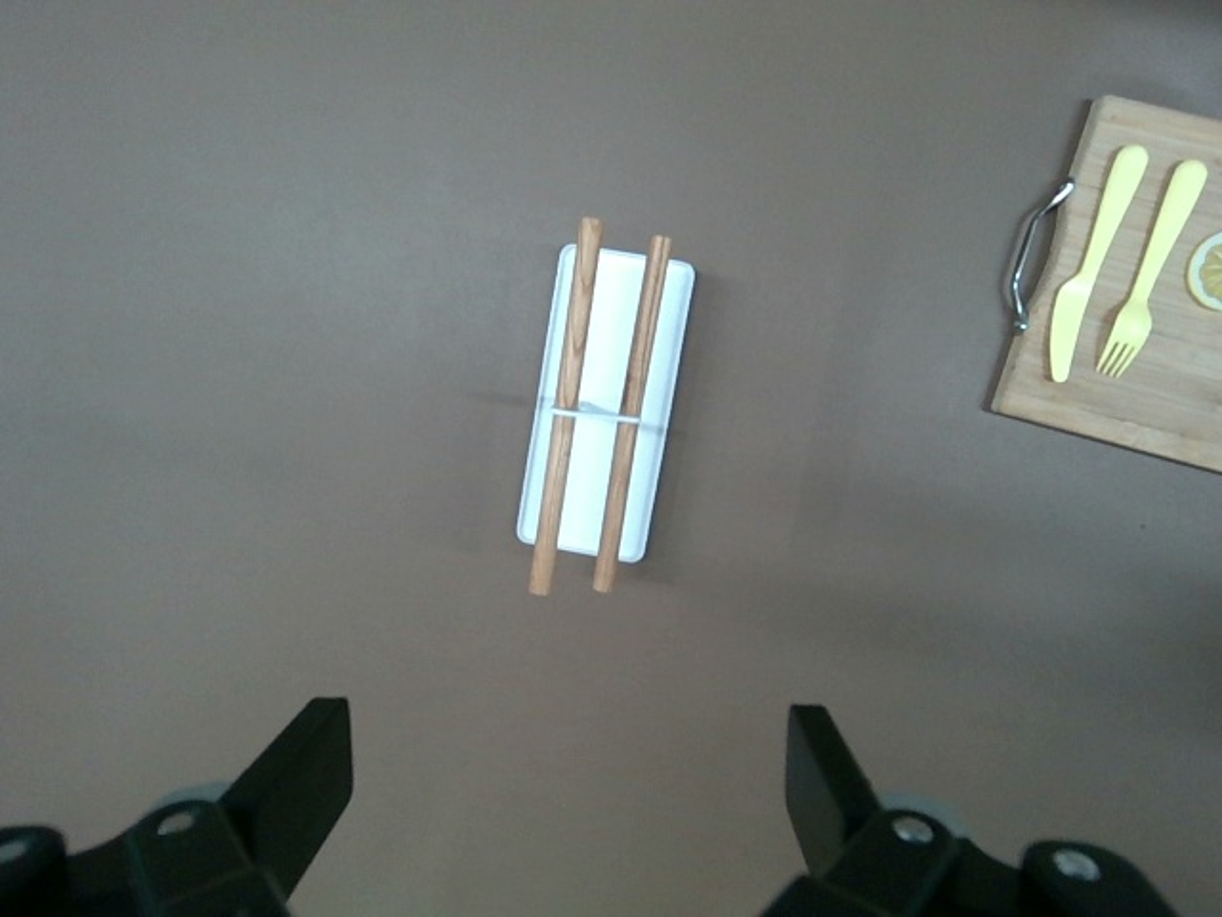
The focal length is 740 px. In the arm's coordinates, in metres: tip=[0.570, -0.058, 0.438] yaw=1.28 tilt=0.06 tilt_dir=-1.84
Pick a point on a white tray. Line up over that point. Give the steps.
White tray: at (621, 268)
Going straight down, the gripper lands at: (636, 496)
Error right in the picture ≈ -0.007 m
Error up in the picture ≈ 0.174 m
Picture right, in the arm's axes = (cos(yaw), sin(yaw)) = (cos(1.28), sin(1.28)) = (0.287, 0.958)
Picture up, in the arm's axes = (-sin(yaw), cos(yaw)) = (-0.958, 0.287)
Move = error right × picture right + error up × picture up = -0.007 × (0.287, 0.958) + 0.174 × (-0.958, 0.287) = (-0.169, 0.043) m
New position = tip + move = (0.570, -0.058) + (-0.169, 0.043) = (0.401, -0.015) m
Distance to move = √((-0.169)² + 0.043²) = 0.174 m
Already lined up (within 0.02 m)? 0.174 ≥ 0.02, so no
